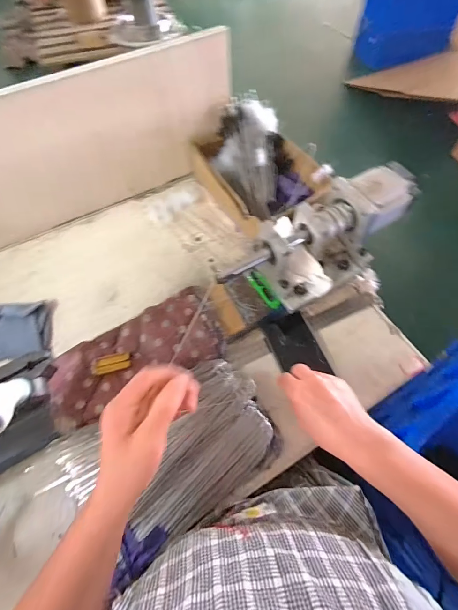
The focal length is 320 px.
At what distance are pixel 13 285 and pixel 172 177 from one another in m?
0.399

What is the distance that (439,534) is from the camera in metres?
0.326

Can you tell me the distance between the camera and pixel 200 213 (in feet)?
2.318

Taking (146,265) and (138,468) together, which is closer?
(138,468)

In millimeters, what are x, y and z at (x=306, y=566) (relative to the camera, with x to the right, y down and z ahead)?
(61, 198, 275)

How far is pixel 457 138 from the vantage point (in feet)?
6.166

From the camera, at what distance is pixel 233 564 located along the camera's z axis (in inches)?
11.04

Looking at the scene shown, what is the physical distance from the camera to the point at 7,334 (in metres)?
0.581

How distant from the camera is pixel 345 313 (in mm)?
578

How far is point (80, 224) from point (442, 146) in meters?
2.352

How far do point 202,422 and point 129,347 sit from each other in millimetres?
156

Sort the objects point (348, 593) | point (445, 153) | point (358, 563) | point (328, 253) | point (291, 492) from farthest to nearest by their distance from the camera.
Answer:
point (445, 153) > point (328, 253) > point (291, 492) > point (358, 563) > point (348, 593)

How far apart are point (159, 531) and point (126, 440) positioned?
21.8 cm

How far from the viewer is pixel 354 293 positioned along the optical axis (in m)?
0.599

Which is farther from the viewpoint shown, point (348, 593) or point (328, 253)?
point (328, 253)

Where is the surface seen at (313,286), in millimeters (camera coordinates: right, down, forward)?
(136, -35, 511)

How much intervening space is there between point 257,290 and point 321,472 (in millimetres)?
284

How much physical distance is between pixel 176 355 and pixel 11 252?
1.464 ft

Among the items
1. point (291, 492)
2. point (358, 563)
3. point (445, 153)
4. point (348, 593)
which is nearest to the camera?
point (348, 593)

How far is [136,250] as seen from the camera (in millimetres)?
662

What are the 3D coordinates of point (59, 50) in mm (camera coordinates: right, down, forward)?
(-1192, -1796, 2079)

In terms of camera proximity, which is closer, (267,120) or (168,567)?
(168,567)

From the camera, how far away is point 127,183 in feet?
2.359
